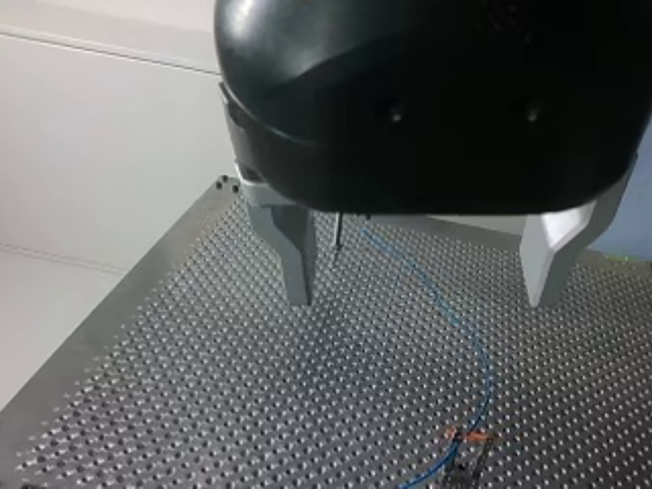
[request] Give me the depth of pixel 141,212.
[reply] 182.7 centimetres
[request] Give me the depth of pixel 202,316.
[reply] 81.0 centimetres
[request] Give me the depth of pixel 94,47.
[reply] 158.8 centimetres
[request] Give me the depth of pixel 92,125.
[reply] 170.4 centimetres
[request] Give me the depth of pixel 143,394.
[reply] 69.0 centimetres
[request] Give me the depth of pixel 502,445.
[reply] 66.7 centimetres
